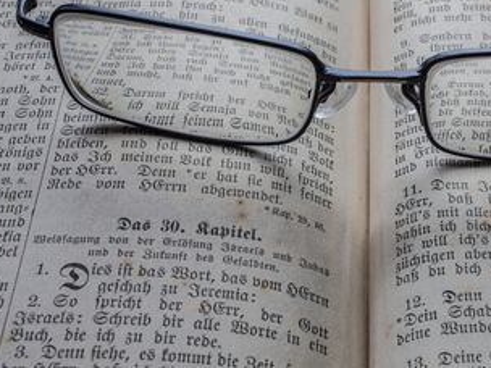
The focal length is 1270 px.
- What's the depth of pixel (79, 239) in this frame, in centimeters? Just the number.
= 23.5
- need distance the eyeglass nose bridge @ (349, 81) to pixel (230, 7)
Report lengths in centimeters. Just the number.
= 3.5
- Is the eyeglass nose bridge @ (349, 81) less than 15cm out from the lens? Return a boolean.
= false
